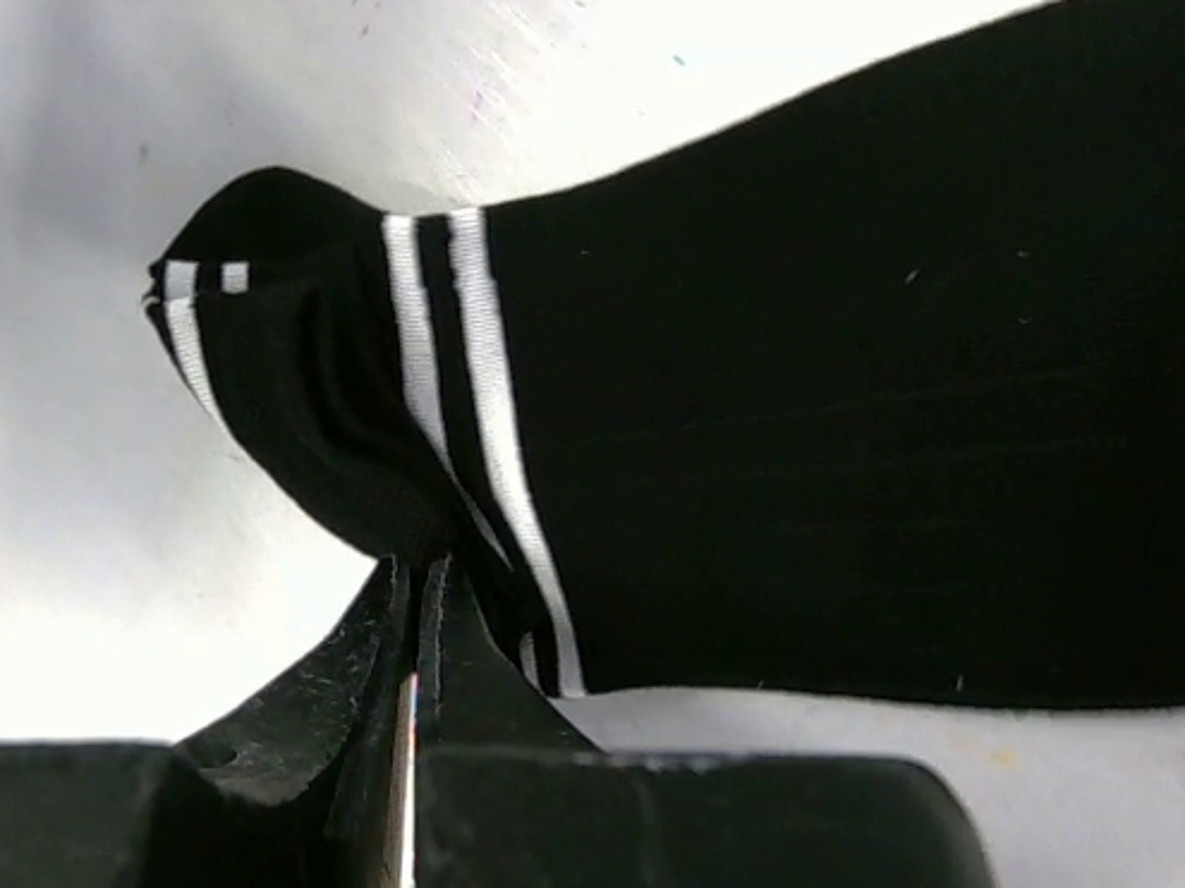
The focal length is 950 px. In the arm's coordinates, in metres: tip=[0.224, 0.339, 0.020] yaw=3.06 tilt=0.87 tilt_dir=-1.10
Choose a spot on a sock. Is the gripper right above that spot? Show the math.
Sock: pixel (817, 398)
Where the gripper would land: (449, 570)
Error right in the picture: about 0.057 m
Error up in the picture: about 0.032 m
Picture right, in the arm's axes = (cos(yaw), sin(yaw)) = (cos(3.06), sin(3.06)) = (-0.997, 0.082)
Picture up, in the arm's axes = (-sin(yaw), cos(yaw)) = (-0.082, -0.997)
Move = error right * picture right + error up * picture up = 0.057 * (-0.997, 0.082) + 0.032 * (-0.082, -0.997) = (-0.059, -0.027) m
Goal = tip + move = (0.224, 0.339) + (-0.059, -0.027) = (0.165, 0.312) m
Distance to move = sqrt((-0.059)^2 + (-0.027)^2) = 0.065 m
Lined up (within 0.02 m)? 0.065 >= 0.02, so no
